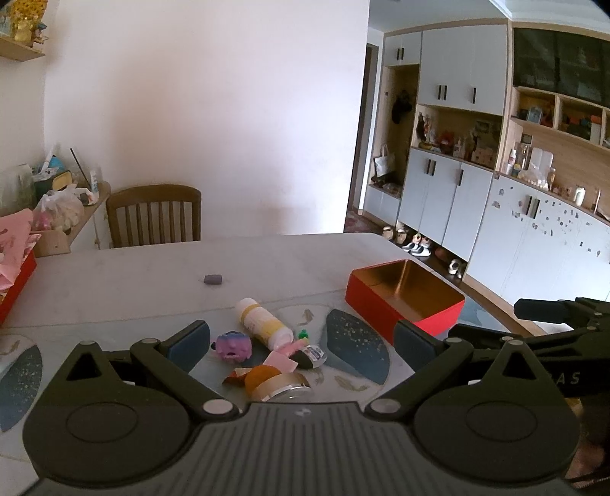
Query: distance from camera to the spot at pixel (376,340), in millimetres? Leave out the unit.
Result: 472
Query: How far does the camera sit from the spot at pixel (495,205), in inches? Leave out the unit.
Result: 71.3
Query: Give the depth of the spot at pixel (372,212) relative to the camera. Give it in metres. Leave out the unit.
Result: 3.314
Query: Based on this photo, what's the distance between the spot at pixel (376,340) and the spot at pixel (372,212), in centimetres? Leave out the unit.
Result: 300.2
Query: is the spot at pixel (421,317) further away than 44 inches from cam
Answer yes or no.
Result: No
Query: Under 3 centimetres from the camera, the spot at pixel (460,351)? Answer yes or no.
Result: No
